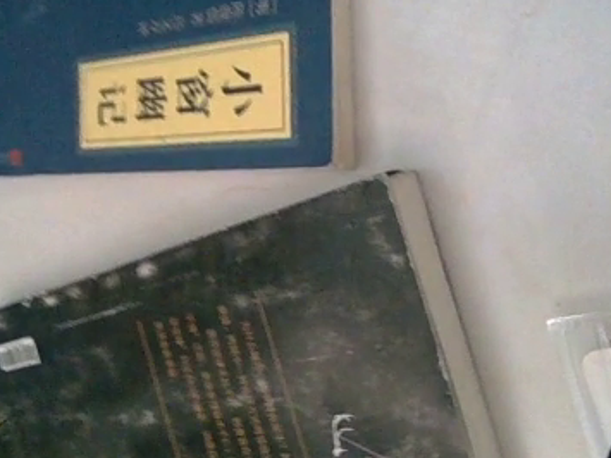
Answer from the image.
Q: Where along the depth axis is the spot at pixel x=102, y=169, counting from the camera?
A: Roughly 24.0 cm
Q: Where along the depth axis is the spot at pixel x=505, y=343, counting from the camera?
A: Roughly 18.0 cm
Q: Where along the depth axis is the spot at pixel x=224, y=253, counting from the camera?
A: Roughly 20.7 cm
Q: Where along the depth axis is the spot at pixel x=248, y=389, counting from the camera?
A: Roughly 21.0 cm
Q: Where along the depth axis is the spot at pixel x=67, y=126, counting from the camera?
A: Roughly 24.8 cm
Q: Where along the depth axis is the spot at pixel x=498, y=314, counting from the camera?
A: Roughly 18.0 cm
